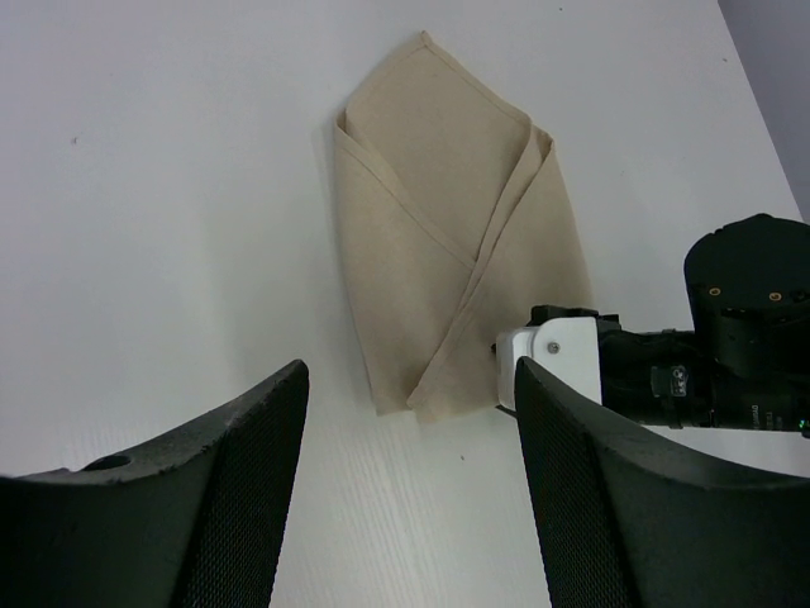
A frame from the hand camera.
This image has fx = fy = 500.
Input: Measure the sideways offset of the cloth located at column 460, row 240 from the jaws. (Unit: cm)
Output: It's 4.3 cm right.
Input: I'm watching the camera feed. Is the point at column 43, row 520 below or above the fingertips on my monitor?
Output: The point at column 43, row 520 appears below the fingertips in the image.
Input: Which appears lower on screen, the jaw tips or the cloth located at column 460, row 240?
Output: The jaw tips are lower in the shot.
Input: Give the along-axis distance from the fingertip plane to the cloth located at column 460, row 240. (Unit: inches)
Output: The cloth located at column 460, row 240: 9.3 in.
